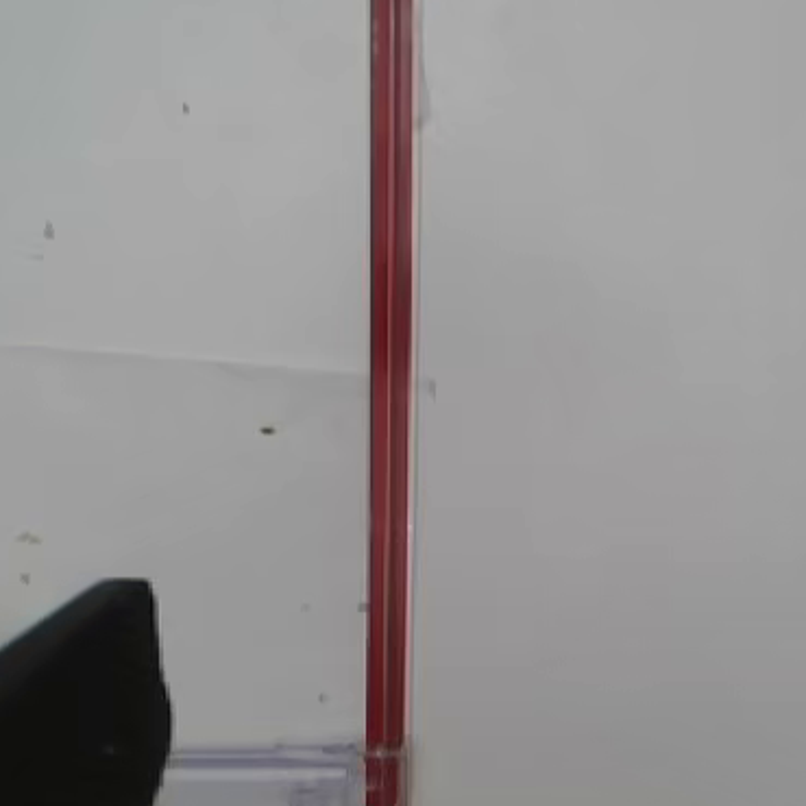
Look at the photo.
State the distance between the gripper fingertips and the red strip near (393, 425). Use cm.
17
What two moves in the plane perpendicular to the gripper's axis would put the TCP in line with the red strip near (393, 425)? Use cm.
left by 4, down by 4
